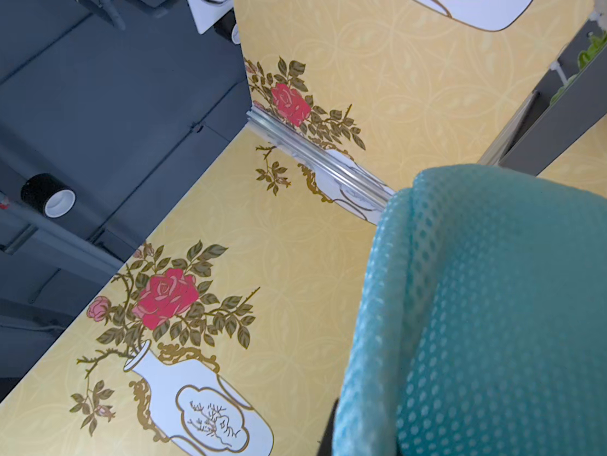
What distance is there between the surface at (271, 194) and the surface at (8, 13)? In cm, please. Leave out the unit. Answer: 190.4
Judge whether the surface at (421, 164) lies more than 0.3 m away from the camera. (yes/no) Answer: Yes
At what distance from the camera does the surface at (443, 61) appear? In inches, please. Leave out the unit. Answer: 19.4
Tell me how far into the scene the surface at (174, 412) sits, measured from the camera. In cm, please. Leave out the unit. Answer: 76.1
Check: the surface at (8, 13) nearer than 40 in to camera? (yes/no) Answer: No
